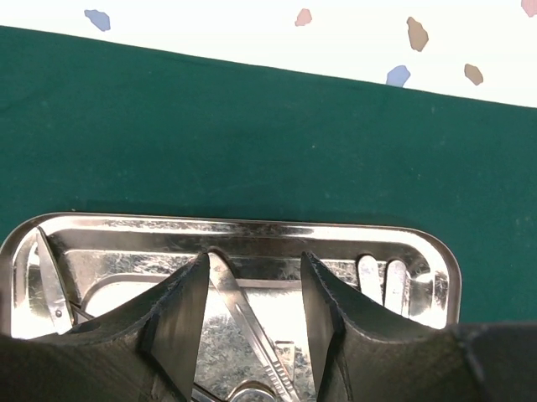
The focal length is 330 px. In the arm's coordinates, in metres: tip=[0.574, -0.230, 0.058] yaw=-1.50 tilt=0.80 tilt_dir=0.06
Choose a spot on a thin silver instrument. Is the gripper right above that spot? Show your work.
Thin silver instrument: at (222, 278)
Where the gripper would land: (257, 245)
Offset right in the image: about -0.019 m
Offset up in the image: about -0.019 m
Image right, in the arm's axes = (cos(yaw), sin(yaw)) = (cos(-1.50), sin(-1.50)) = (0.071, -0.997)
Image up, in the arm's axes = (-sin(yaw), cos(yaw)) = (0.997, 0.071)
Move = offset right * image right + offset up * image up = -0.019 * (0.071, -0.997) + (-0.019) * (0.997, 0.071) = (-0.020, 0.018) m
New position = tip + move = (0.574, -0.230) + (-0.020, 0.018) = (0.554, -0.212) m
Length of the move = sqrt((-0.020)^2 + 0.018^2) = 0.027 m
Lined up (within 0.02 m)? 0.027 >= 0.02, so no
